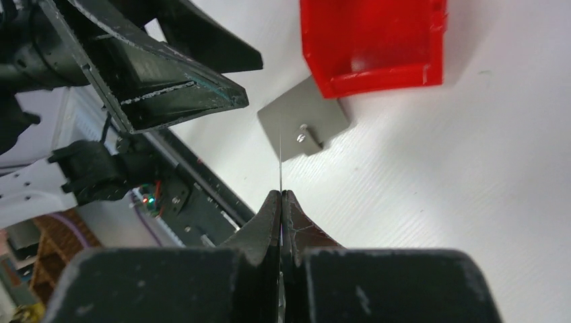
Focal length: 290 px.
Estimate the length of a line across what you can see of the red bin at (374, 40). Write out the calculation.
Physical span ≈ 12.0 cm
Opposite edges: (303, 49), (442, 49)
Apparent span = 442 - 303 = 139 px
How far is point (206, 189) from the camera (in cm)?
47.8
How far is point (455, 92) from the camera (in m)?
0.291
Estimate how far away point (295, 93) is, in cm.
36.1
